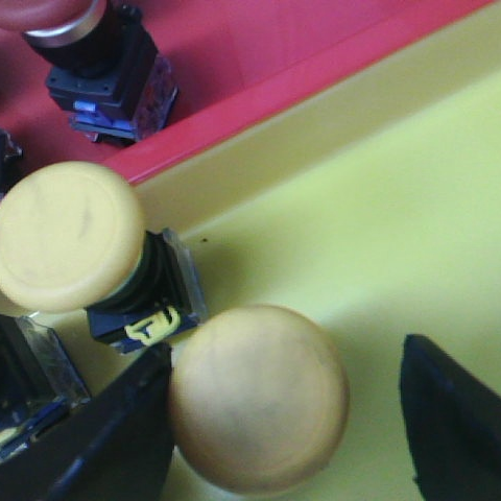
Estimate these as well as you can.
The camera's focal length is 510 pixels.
> Which way should the wrist camera pan, right or left, to bring the yellow tray near [435, 197] to the middle of the image?
right
> With the gripper at the image centre, which of its sides is less likely to bump the yellow button near [66, 230], right or left?
right
> Were the photo reflected across its vertical midline, where would the yellow tray near [435, 197] end up, right or left?
left
